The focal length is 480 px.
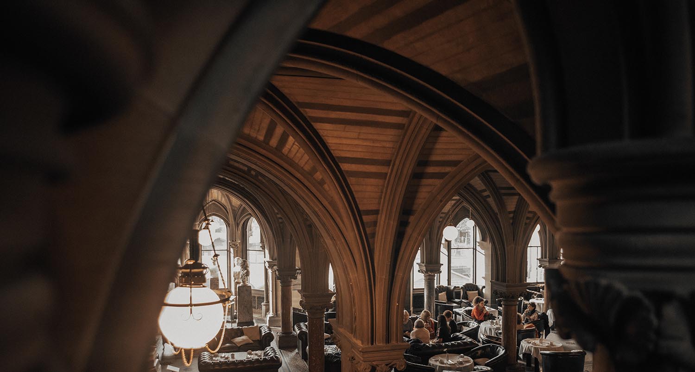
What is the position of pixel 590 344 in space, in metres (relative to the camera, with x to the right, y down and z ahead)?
(0.71, 0.47, 1.40)

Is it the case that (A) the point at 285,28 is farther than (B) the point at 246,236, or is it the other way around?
(B) the point at 246,236

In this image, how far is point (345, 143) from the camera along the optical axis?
5.57 m

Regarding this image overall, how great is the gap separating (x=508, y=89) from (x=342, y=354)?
16.1 ft

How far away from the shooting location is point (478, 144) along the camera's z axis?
324 centimetres

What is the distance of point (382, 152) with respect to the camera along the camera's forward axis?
5.69 meters

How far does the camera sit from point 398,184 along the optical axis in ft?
18.7

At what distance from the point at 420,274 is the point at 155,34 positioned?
69.3ft

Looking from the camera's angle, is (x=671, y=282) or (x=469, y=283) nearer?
(x=671, y=282)

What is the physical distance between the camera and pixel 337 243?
616 centimetres

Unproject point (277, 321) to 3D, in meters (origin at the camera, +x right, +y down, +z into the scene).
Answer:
(-2.42, 4.68, 16.48)

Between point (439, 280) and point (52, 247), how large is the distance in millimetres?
21013

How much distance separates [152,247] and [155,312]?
0.06 meters

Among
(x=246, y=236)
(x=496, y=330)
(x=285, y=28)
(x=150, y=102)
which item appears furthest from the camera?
(x=246, y=236)

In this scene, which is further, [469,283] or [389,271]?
[469,283]

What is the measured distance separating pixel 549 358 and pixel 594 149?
9.06 metres

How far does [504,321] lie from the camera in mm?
10680

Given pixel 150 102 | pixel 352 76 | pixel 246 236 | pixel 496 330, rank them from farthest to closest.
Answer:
1. pixel 246 236
2. pixel 496 330
3. pixel 352 76
4. pixel 150 102

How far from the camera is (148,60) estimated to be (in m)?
0.38

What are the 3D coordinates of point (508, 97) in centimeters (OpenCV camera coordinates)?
(105, -57, 312)

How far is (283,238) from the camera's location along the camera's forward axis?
45.0ft

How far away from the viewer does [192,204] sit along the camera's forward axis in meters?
0.48

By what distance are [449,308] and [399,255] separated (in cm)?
1119
